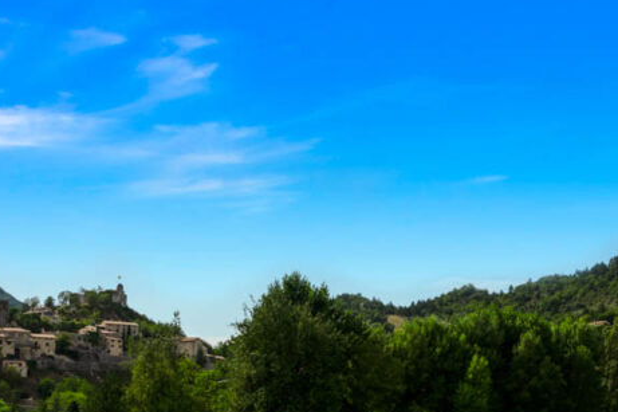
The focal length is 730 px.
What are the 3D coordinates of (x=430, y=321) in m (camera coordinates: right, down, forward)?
(11.99, 11.54, 70.16)

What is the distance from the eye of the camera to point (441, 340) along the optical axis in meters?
67.7

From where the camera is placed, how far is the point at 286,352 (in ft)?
190

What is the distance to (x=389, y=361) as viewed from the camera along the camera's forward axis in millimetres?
61456

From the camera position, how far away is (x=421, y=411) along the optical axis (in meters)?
63.4

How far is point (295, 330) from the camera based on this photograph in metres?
58.1

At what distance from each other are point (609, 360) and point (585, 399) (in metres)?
5.96

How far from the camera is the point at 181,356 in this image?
235 feet

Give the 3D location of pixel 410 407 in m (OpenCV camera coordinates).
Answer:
(9.19, 18.26, 63.83)

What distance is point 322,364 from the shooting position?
191ft

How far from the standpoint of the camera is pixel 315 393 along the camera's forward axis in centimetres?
5736

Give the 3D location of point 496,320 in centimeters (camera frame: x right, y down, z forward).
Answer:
(1927, 1193, 7307)

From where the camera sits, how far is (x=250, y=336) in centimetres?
5905
